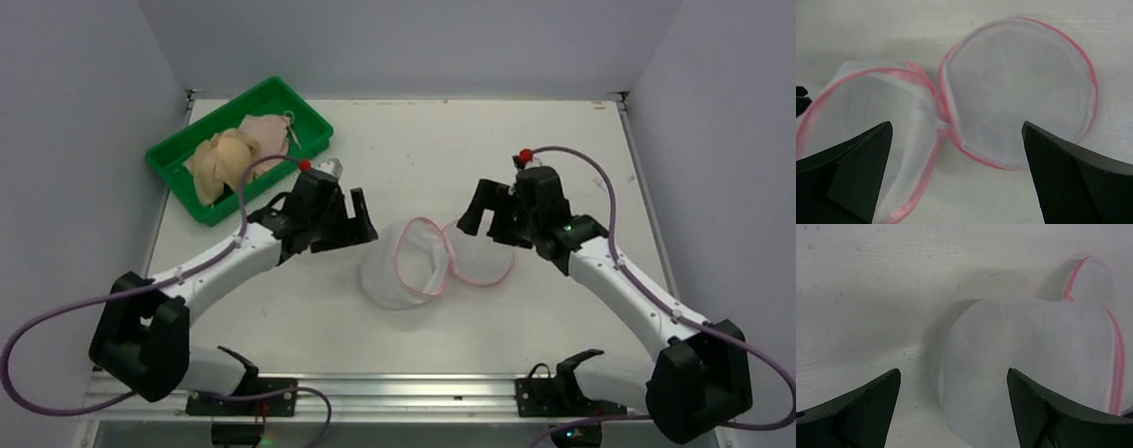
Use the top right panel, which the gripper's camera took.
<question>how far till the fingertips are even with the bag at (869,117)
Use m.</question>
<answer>0.114 metres</answer>
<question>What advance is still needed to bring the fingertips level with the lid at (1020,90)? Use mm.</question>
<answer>80 millimetres</answer>
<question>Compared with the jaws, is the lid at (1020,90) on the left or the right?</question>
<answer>Right</answer>
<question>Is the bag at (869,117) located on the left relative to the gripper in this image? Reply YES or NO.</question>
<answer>YES</answer>
